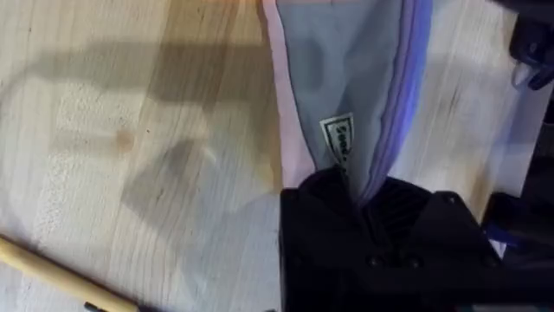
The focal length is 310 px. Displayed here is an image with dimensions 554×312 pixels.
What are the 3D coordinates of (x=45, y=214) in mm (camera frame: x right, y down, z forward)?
(-144, 35, 198)

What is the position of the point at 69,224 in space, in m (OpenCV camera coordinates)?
(-0.132, 0.042, 0.203)

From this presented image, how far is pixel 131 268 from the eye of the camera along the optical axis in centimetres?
21.7

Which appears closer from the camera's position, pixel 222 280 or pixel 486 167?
pixel 222 280

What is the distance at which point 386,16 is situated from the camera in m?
0.148

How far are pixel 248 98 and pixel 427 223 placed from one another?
14.1cm

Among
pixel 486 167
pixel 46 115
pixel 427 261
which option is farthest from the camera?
pixel 486 167

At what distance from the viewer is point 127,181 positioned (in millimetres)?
209

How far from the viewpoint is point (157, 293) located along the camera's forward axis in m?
0.224

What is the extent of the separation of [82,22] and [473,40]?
0.999 ft

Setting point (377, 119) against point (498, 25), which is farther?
point (498, 25)

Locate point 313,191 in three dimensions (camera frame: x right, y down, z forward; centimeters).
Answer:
(2.1, 1.7, 16.4)

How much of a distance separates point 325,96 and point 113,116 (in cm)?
13.6

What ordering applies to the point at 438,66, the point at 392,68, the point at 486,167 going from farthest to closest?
the point at 486,167
the point at 438,66
the point at 392,68

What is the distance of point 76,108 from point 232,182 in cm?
11.0

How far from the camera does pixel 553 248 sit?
26.3 cm

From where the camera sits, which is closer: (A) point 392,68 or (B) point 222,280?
(A) point 392,68

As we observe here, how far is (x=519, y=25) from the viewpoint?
28.5cm

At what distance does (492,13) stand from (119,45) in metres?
0.308

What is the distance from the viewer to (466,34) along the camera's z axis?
0.274 metres

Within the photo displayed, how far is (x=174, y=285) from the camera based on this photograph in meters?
0.227

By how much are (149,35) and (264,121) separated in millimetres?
94

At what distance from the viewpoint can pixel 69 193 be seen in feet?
0.658
